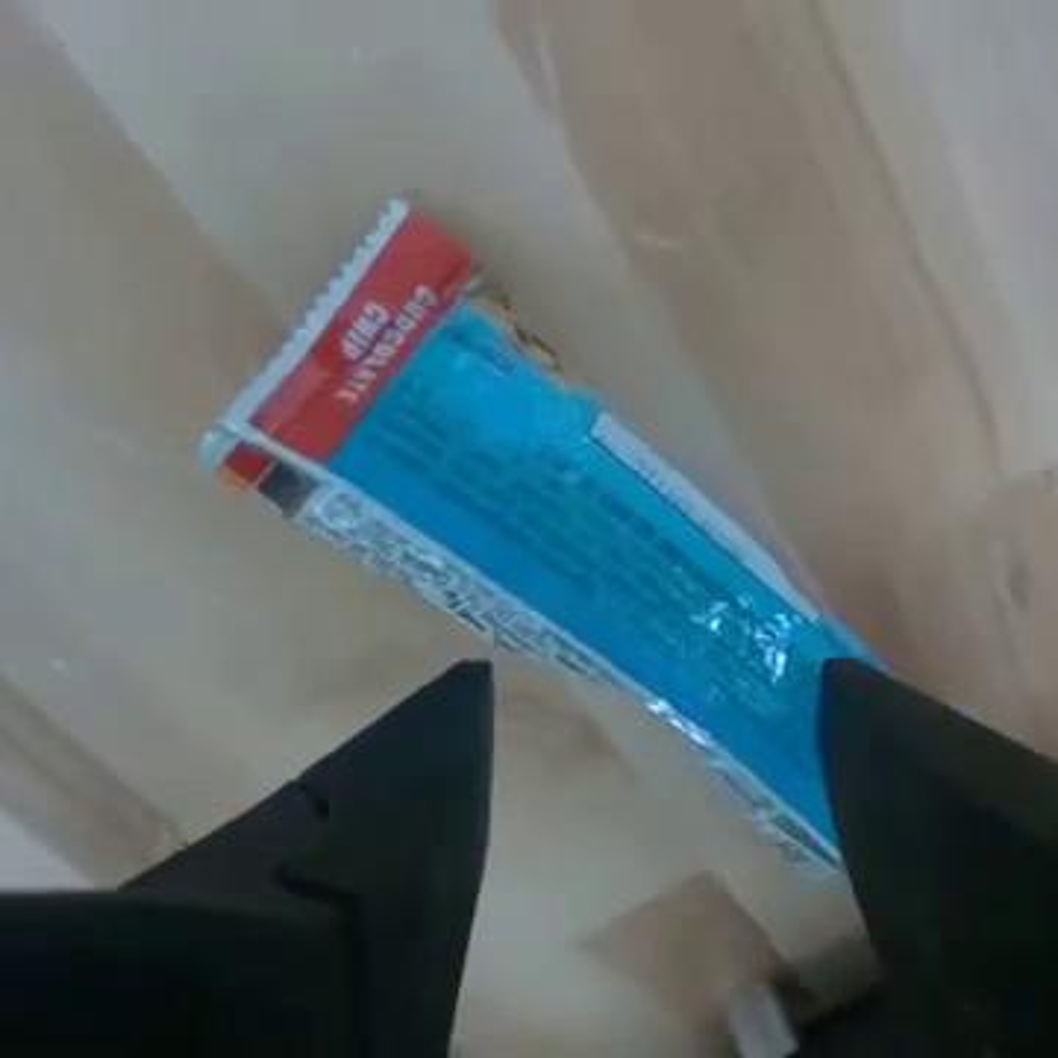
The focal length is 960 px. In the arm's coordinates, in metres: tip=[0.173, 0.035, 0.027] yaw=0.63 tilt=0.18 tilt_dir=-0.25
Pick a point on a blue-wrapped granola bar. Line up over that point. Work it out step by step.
Blue-wrapped granola bar: pixel (539, 530)
Spot straight below the gripper: (624, 571)
Error right in the picture ≈ -0.012 m
Error up in the picture ≈ 0.007 m
Picture right, in the arm's axes = (cos(yaw), sin(yaw)) = (cos(0.63), sin(0.63)) = (0.808, 0.589)
Picture up, in the arm's axes = (-sin(yaw), cos(yaw)) = (-0.589, 0.808)
Move = error right · picture right + error up · picture up = -0.012 · (0.808, 0.589) + 0.007 · (-0.589, 0.808) = (-0.014, -0.001) m
New position = tip + move = (0.173, 0.035) + (-0.014, -0.001) = (0.159, 0.034) m
Distance to move = √((-0.014)² + (-0.001)²) = 0.014 m
Lined up to begin with (within 0.02 m)? 0.014 < 0.02, so yes
